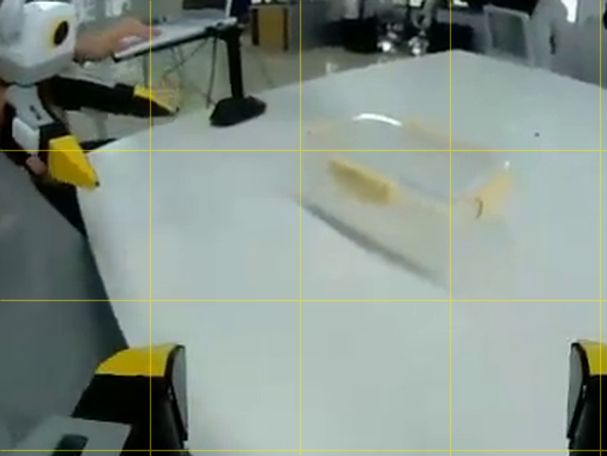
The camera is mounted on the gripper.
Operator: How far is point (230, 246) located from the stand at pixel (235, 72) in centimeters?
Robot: 72.2 cm
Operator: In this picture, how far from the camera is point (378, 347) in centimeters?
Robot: 23.0 cm
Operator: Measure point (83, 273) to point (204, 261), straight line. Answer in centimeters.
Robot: 13.3 cm
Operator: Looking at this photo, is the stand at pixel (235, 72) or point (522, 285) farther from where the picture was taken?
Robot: the stand at pixel (235, 72)
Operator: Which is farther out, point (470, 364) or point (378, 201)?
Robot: point (378, 201)
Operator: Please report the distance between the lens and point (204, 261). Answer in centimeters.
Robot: 31.2 cm
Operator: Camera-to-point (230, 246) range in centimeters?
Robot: 32.6 cm
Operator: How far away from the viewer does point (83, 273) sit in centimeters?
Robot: 31.0 cm
